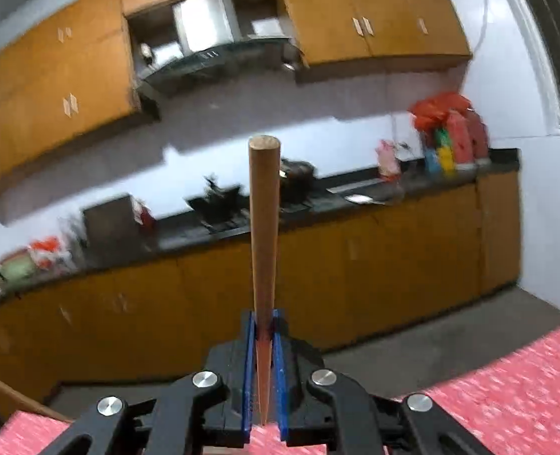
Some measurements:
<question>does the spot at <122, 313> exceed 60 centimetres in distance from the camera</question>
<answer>yes</answer>
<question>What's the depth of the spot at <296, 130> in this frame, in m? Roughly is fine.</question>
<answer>approximately 1.88 metres</answer>
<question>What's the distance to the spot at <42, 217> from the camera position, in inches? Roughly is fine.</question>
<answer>approximately 74 inches</answer>
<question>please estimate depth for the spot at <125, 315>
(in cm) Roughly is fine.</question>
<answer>approximately 142 centimetres</answer>
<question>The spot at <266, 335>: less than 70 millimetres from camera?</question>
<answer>no</answer>
